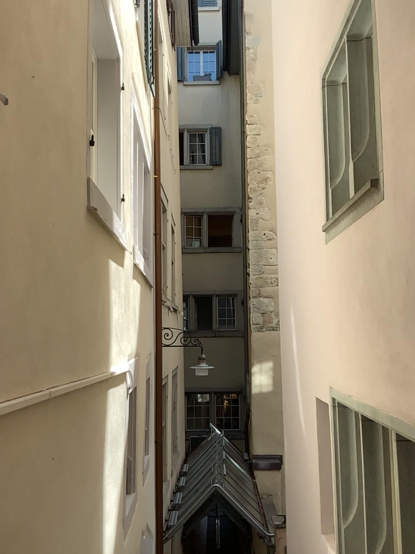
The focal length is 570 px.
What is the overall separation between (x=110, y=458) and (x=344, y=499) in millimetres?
2132

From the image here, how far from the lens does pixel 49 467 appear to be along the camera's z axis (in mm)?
2298

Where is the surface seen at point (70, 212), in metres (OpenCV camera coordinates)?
(-0.64, -0.30, 2.66)

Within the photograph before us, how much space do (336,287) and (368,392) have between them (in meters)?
1.07

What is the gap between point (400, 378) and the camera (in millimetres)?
2866

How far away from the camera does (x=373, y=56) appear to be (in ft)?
10.4

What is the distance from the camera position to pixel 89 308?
3.11m

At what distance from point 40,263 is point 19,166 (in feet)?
1.31

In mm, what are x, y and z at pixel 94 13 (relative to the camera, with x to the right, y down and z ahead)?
(-839, -1957, 4198)

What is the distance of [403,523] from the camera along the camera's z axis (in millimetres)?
3057

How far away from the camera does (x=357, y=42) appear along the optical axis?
3773mm

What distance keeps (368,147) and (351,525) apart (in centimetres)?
283

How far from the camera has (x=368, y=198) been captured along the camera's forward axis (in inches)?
135

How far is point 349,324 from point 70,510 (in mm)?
2189

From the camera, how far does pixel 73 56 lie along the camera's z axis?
8.75ft

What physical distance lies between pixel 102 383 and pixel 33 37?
199 centimetres

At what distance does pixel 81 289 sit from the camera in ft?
9.57

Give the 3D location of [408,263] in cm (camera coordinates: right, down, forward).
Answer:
(97, -7, 273)
